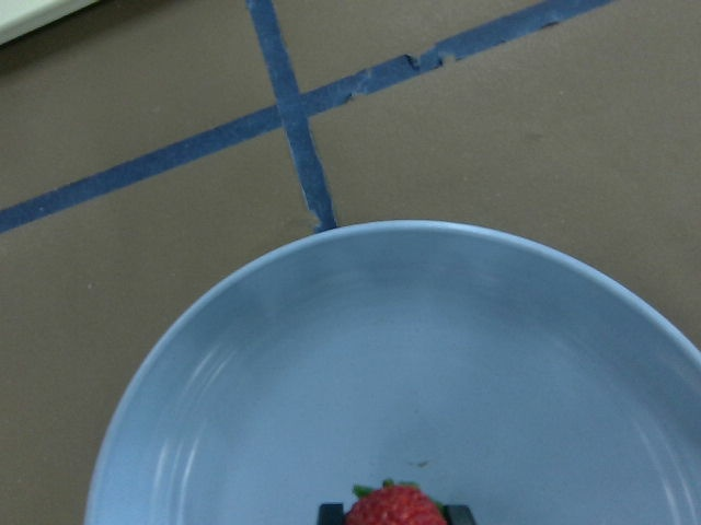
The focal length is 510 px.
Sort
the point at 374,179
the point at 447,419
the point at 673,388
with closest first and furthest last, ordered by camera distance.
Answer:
the point at 673,388 → the point at 447,419 → the point at 374,179

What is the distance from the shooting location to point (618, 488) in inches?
5.88

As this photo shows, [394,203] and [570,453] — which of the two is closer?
[570,453]

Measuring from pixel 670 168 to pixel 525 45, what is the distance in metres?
0.064

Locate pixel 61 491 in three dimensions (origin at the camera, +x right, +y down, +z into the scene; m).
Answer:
(-0.110, 0.088, 0.191)

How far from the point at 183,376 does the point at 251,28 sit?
13.6cm

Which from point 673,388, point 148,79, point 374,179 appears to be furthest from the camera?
point 148,79

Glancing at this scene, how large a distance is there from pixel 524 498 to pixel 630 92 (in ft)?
0.447

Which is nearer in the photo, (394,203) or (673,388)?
(673,388)

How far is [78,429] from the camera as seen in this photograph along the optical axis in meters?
0.193

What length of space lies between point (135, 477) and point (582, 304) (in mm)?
151

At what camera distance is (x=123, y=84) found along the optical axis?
0.690 ft

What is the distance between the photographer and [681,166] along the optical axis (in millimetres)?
162

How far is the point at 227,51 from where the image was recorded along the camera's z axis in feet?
0.664

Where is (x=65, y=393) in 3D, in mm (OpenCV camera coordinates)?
(-111, 52, 197)

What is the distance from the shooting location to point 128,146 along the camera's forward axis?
20.6cm

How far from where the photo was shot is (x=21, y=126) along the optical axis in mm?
218

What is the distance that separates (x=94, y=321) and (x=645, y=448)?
19.6 centimetres

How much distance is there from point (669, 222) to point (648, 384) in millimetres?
53

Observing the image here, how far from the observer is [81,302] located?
0.657ft

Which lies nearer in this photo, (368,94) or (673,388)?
(673,388)

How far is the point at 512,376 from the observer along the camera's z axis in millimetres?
160

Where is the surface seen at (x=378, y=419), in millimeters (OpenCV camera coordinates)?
(9, 52, 167)
